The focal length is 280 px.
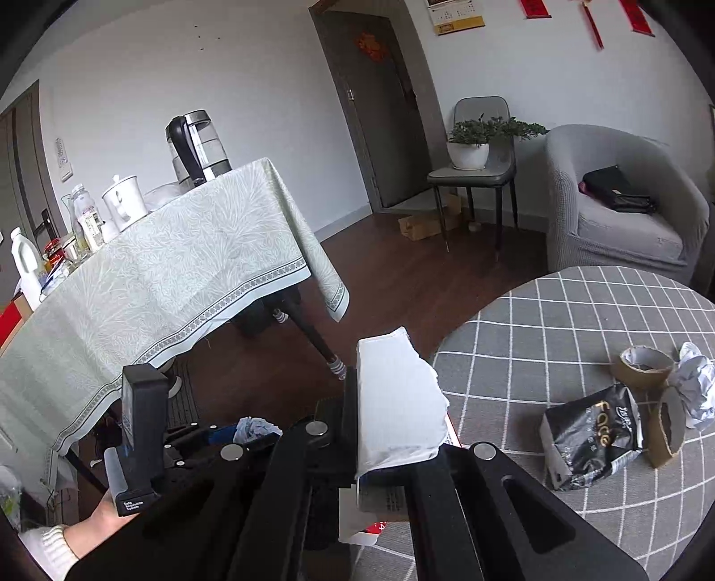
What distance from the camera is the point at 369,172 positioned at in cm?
219.0

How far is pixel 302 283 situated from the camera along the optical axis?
5.224 feet

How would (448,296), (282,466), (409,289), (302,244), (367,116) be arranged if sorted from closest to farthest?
(282,466) → (302,244) → (448,296) → (409,289) → (367,116)

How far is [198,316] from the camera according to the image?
1.647 feet

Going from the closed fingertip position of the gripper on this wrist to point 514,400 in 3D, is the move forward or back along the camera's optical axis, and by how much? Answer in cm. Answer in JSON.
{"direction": "forward", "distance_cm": 3.8}

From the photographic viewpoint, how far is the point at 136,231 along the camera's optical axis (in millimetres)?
378

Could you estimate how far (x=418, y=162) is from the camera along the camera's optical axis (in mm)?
2451

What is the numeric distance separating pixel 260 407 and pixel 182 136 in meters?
0.877

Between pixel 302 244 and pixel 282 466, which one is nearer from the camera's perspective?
pixel 282 466

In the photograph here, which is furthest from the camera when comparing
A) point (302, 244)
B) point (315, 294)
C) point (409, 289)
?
point (315, 294)

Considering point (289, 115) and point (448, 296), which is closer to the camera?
point (448, 296)

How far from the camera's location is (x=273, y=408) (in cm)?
88.0

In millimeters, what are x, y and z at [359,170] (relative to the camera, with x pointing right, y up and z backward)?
(25, 1117, -2162)

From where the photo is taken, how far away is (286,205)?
556 millimetres

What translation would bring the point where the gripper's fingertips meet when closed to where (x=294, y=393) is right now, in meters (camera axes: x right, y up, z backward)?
(-0.221, -0.291, -0.788)

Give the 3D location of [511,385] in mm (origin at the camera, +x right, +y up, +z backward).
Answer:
(117, -64, -178)

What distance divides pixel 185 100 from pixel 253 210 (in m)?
1.505

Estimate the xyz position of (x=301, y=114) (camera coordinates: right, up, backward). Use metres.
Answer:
(-0.410, 1.386, -1.669)

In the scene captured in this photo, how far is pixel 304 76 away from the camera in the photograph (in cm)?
154.5

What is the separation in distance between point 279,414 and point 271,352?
0.348 metres

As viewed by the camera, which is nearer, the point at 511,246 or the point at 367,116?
the point at 511,246

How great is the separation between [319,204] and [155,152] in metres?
1.296

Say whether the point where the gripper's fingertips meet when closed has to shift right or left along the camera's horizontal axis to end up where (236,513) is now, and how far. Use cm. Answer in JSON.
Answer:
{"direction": "left", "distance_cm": 3.2}

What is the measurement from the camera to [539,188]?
1184 mm

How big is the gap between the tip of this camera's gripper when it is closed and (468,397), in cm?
10.3

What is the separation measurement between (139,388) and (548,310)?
0.346 m

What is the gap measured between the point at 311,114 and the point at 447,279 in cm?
160.3
